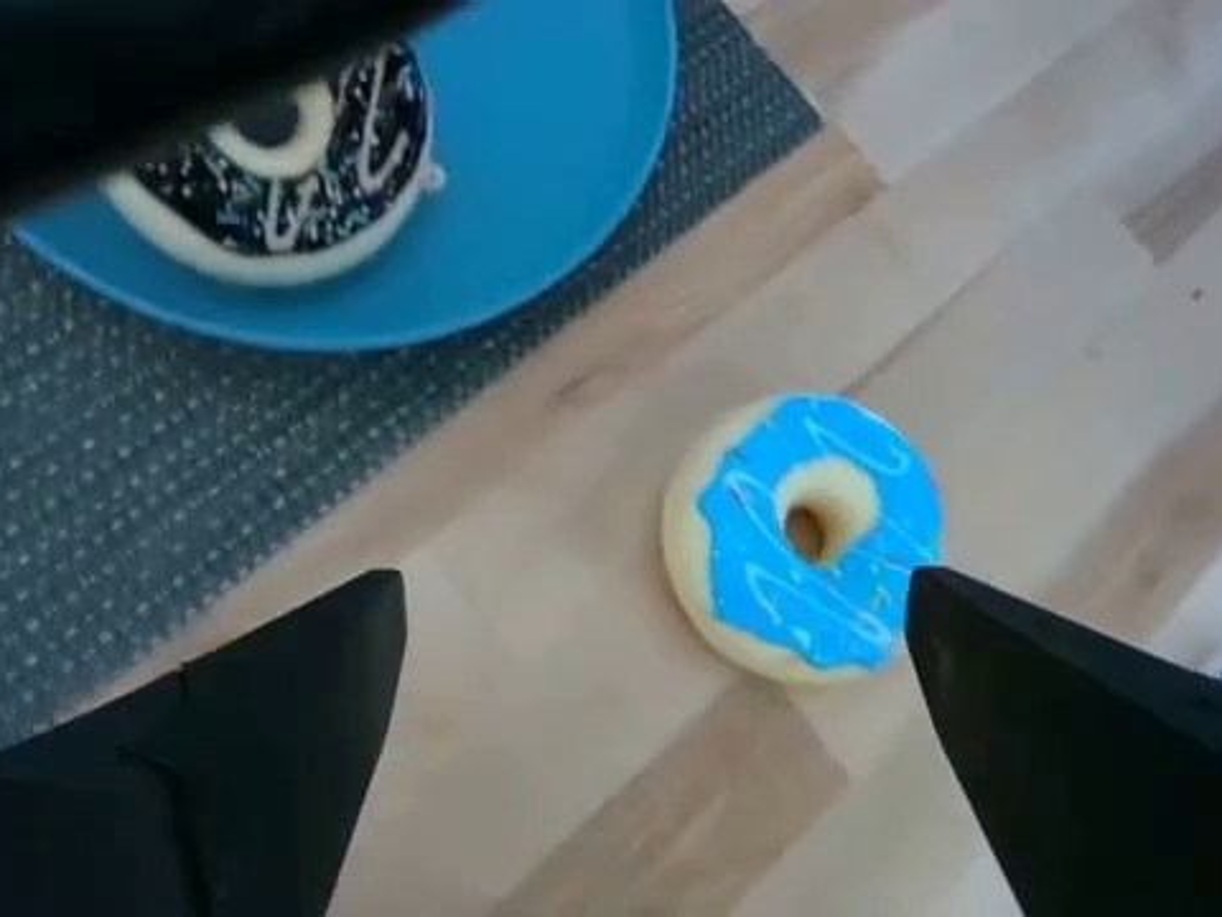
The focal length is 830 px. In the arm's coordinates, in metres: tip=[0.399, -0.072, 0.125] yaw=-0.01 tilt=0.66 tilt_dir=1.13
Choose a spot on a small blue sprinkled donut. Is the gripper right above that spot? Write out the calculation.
Small blue sprinkled donut: at (795, 602)
Where the gripper would land: (485, 644)
Gap right in the picture ≈ 0.076 m
Gap up in the picture ≈ 0.011 m
Picture right, in the arm's axes = (cos(yaw), sin(yaw)) = (cos(-0.01), sin(-0.01)) = (1.000, -0.010)
Picture up, in the arm's axes = (-sin(yaw), cos(yaw)) = (0.010, 1.000)
Move = gap right * picture right + gap up * picture up = 0.076 * (1.000, -0.010) + 0.011 * (0.010, 1.000) = (0.076, 0.010) m
Goal = tip + move = (0.399, -0.072) + (0.076, 0.010) = (0.475, -0.062) m
Length of the move = sqrt(0.076^2 + 0.010^2) = 0.077 m
Lined up (within 0.02 m)? 0.077 >= 0.02, so no
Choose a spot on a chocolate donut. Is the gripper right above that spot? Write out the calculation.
Chocolate donut: at (273, 202)
Where the gripper would land: (485, 644)
Gap right in the picture ≈ -0.062 m
Gap up in the picture ≈ 0.099 m
Picture right, in the arm's axes = (cos(yaw), sin(yaw)) = (cos(-0.01), sin(-0.01)) = (1.000, -0.010)
Picture up, in the arm's axes = (-sin(yaw), cos(yaw)) = (0.010, 1.000)
Move = gap right * picture right + gap up * picture up = -0.062 * (1.000, -0.010) + 0.099 * (0.010, 1.000) = (-0.061, 0.100) m
Goal = tip + move = (0.399, -0.072) + (-0.061, 0.100) = (0.338, 0.028) m
Length of the move = sqrt((-0.061)^2 + 0.100^2) = 0.117 m
Lined up (within 0.02 m)? 0.117 >= 0.02, so no
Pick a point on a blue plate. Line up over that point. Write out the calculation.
Blue plate: at (551, 72)
Where the gripper would land: (485, 644)
Gap right in the picture ≈ 0.010 m
Gap up in the picture ≈ 0.171 m
Picture right, in the arm's axes = (cos(yaw), sin(yaw)) = (cos(-0.01), sin(-0.01)) = (1.000, -0.010)
Picture up, in the arm's axes = (-sin(yaw), cos(yaw)) = (0.010, 1.000)
Move = gap right * picture right + gap up * picture up = 0.010 * (1.000, -0.010) + 0.171 * (0.010, 1.000) = (0.012, 0.171) m
Goal = tip + move = (0.399, -0.072) + (0.012, 0.171) = (0.411, 0.099) m
Length of the move = sqrt(0.012^2 + 0.171^2) = 0.171 m
Already lined up (within 0.02 m)? 0.171 >= 0.02, so no
